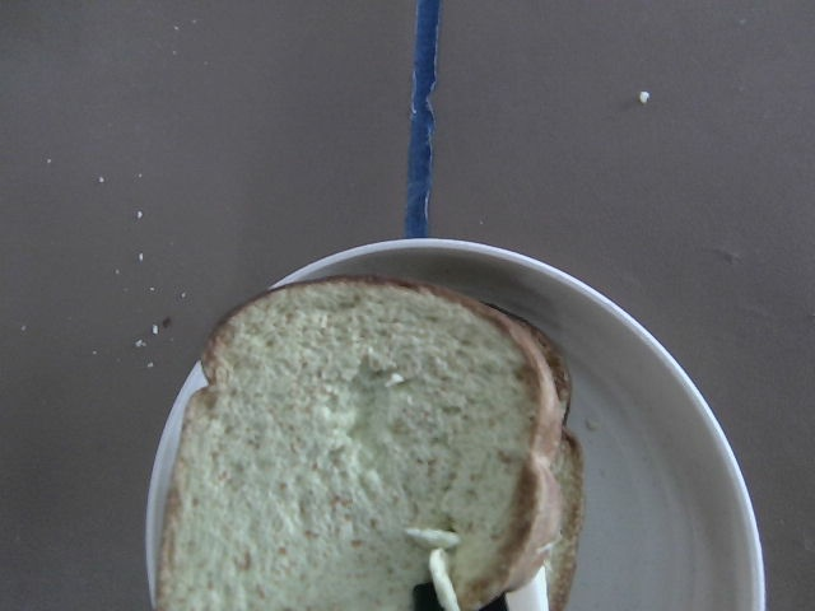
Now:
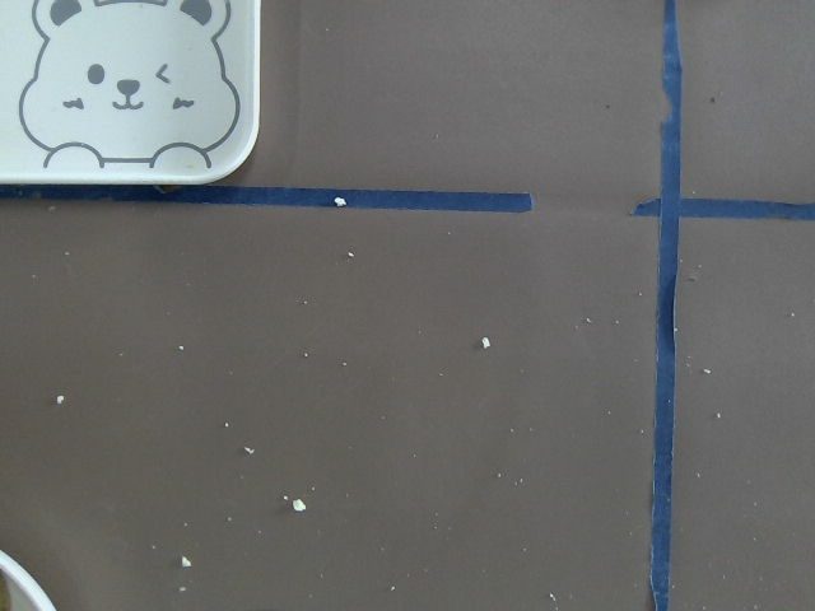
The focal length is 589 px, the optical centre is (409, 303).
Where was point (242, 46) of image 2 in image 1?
out of view
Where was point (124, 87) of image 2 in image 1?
out of view
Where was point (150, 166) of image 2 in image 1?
out of view
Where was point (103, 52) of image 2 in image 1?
out of view
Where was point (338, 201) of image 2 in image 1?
out of view
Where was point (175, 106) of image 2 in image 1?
out of view
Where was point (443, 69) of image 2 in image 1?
out of view
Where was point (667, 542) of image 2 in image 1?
out of view
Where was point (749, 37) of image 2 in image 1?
out of view
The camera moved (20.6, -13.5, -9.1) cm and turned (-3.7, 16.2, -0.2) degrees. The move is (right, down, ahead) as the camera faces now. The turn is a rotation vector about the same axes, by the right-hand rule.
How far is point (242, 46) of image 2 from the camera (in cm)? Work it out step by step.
In image 1: out of view, so can't triangulate
Estimated depth ≈ 30.9 cm
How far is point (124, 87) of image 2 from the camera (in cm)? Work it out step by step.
In image 1: out of view, so can't triangulate
Estimated depth ≈ 30.9 cm
